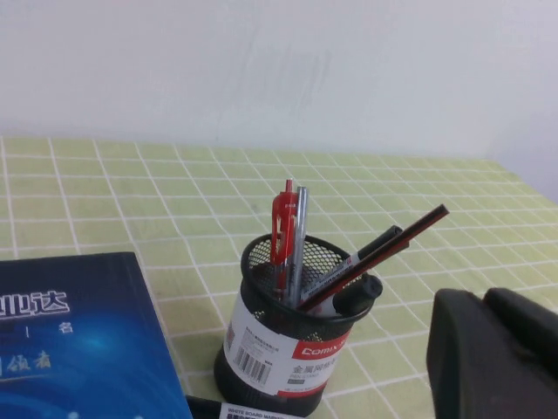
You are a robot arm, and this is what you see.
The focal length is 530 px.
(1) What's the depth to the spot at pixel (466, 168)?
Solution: ~894 mm
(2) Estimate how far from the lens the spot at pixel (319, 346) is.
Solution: ~330 mm
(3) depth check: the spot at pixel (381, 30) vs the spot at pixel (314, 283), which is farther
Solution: The spot at pixel (381, 30)
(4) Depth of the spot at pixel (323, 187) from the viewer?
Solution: ~693 mm
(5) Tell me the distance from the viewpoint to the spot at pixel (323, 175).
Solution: ~725 mm
